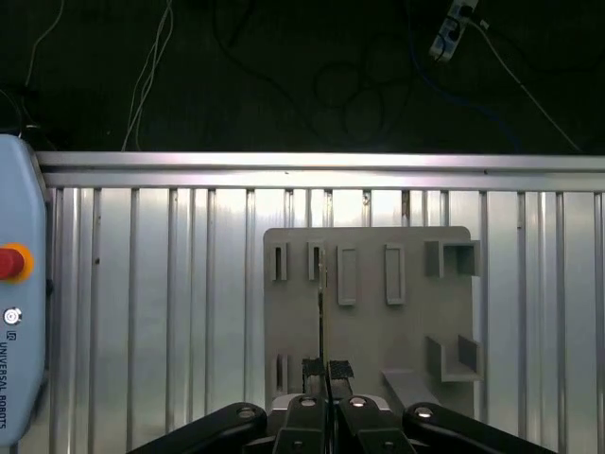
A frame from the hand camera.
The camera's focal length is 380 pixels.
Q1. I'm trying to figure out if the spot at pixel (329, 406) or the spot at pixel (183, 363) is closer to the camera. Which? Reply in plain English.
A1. The spot at pixel (329, 406) is in front.

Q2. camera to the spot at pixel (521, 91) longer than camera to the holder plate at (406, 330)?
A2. yes

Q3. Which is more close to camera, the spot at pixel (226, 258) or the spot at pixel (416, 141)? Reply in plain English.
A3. The spot at pixel (226, 258), it seems.

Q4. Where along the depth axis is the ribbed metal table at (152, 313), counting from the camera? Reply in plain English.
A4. About 38.2 cm.

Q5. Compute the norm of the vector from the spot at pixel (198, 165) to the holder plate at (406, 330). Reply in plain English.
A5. They're about 26.8 cm apart.

